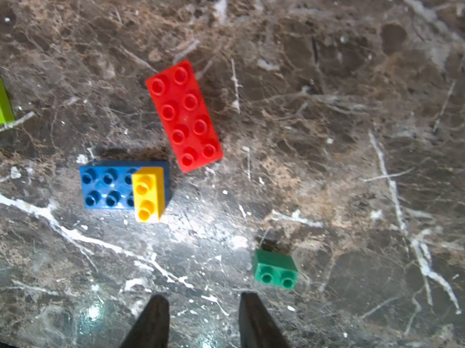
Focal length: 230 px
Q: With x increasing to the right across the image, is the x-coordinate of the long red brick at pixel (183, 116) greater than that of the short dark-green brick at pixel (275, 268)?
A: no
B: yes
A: A
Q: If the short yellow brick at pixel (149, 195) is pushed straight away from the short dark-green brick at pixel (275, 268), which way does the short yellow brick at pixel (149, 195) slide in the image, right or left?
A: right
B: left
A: B
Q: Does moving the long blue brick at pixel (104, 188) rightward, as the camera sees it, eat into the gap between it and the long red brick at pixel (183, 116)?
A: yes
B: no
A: A
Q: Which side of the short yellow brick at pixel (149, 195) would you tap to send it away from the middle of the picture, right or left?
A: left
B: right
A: B
